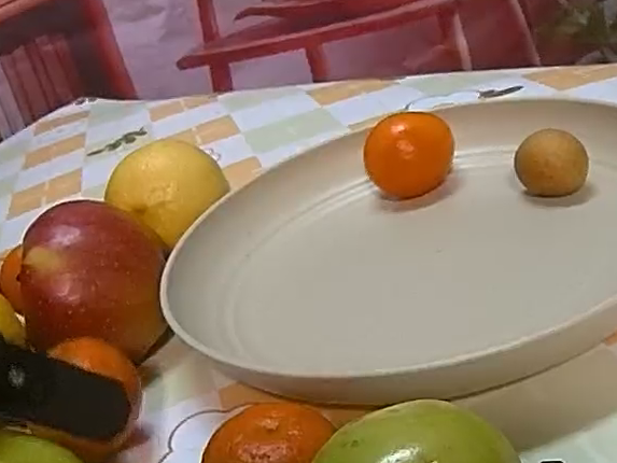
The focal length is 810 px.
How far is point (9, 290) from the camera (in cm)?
30.5
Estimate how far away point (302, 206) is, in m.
0.347
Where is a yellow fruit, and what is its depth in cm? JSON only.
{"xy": [167, 181], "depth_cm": 31.5}
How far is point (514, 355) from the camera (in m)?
0.196
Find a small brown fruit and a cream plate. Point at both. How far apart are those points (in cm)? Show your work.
Small brown fruit: pixel (549, 162), depth ~ 30.1 cm
Cream plate: pixel (317, 288), depth ~ 29.5 cm
Gap across the image ~ 9.9 cm
Depth gap = 30.1 - 29.5 = 0.6 cm
Distance = sqrt(gap across the image**2 + depth gap**2) = sqrt(9.9**2 + 0.6**2) = 9.9 cm
